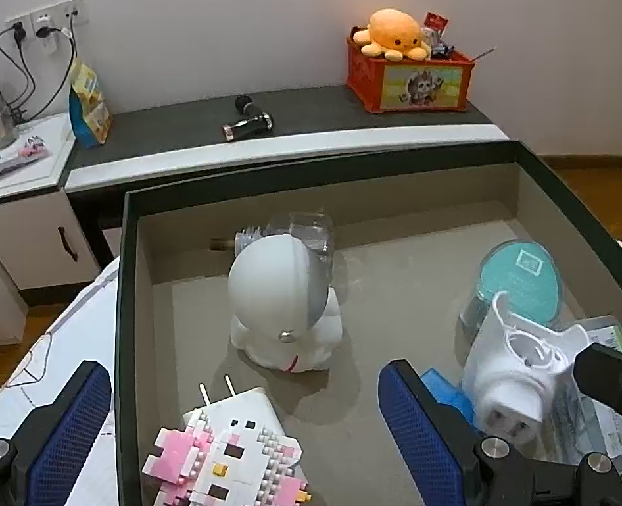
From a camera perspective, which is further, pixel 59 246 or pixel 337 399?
pixel 59 246

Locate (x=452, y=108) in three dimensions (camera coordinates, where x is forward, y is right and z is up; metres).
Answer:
(1.094, 0.430, 0.419)

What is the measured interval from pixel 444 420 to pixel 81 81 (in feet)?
3.548

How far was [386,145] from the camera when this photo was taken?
3.085 feet

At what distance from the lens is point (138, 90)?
40.82 inches

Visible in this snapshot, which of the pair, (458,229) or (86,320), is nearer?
(86,320)

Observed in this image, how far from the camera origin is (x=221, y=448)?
0.406 feet

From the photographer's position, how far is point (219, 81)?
1.090 m

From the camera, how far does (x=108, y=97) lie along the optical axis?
3.359 ft

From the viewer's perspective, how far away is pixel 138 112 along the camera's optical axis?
3.444 ft

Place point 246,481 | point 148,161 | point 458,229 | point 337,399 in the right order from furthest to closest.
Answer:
1. point 148,161
2. point 458,229
3. point 337,399
4. point 246,481

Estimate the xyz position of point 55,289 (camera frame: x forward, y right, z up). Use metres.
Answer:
(1.008, -0.737, -0.107)

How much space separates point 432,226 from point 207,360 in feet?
0.575

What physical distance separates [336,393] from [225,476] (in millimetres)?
84

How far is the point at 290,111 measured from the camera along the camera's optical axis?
3.423ft

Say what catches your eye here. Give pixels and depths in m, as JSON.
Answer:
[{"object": "white charger", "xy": [244, 403], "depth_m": 0.162}, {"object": "dark-rimmed box", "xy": [123, 350], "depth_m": 0.147}]

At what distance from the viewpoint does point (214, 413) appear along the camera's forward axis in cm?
15.7

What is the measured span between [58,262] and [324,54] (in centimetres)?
97.2
